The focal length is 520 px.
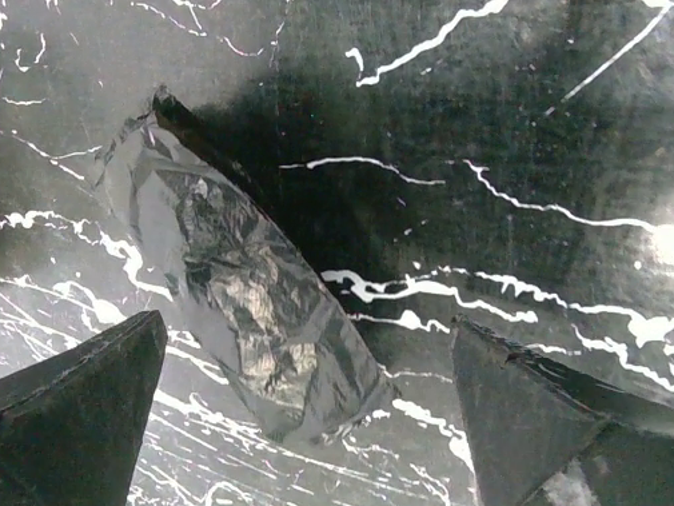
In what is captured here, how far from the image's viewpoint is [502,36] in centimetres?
13.2

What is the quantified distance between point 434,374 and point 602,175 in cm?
8.7

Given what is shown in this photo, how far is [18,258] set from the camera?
0.869 ft

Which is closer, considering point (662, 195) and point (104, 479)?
point (104, 479)

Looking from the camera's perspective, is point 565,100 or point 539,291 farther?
point 539,291

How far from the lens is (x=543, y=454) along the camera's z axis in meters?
0.089

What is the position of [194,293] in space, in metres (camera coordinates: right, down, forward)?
(-0.046, 0.013, 0.164)

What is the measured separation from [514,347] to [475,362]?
1.4cm

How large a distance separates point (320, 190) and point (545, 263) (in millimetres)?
72

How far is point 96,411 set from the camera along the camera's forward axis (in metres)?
0.099

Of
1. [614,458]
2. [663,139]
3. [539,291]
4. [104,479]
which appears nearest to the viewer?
[614,458]

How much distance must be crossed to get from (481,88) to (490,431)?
8.6cm

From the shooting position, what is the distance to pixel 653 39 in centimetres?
12.0

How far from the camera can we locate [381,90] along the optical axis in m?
0.150

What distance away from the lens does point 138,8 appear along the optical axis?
17.1 centimetres

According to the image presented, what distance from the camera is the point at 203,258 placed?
157 millimetres

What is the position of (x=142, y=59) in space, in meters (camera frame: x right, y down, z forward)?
(-0.068, -0.068, 0.179)

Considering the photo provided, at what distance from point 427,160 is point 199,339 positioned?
0.309ft

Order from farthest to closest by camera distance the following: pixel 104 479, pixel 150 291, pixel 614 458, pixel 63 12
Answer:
pixel 150 291 → pixel 63 12 → pixel 104 479 → pixel 614 458

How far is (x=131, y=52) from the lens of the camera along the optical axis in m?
0.179

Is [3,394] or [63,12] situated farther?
[63,12]

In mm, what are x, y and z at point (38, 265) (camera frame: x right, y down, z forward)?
(-154, 6, 259)

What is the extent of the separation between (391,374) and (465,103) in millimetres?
101
